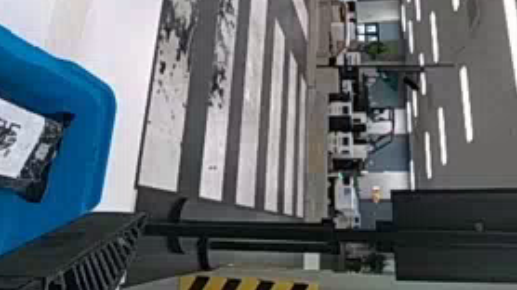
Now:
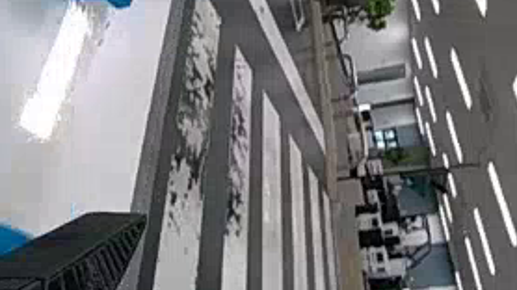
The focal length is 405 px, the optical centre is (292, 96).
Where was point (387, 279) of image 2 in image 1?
[350, 160]
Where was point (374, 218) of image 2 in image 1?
[346, 106]
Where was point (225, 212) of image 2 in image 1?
[210, 86]
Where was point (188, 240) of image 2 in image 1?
[176, 107]
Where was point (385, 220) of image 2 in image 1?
[356, 109]
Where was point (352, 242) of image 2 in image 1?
[322, 125]
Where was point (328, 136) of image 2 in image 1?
[312, 22]
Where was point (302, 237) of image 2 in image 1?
[278, 115]
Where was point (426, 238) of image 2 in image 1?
[390, 129]
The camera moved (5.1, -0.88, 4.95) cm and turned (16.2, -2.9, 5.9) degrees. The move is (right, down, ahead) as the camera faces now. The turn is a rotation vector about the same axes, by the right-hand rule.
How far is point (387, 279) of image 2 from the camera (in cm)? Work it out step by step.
In image 1: (350, 160)
Lens distortion: small
Without the rotation = (350, 160) rotated by (-16.2, 2.9, -5.9) degrees = (391, 279)
Disparity in x = 391 - 387 = 4 px, too small to triangulate
Depth ≈ 965.5 cm
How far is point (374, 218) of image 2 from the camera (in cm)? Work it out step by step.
In image 1: (346, 106)
Lens distortion: small
Without the rotation = (346, 106) rotated by (-16.2, 2.9, -5.9) degrees = (377, 218)
Disparity in x = 377 - 374 = 3 px, too small to triangulate
Depth ≈ 942.3 cm
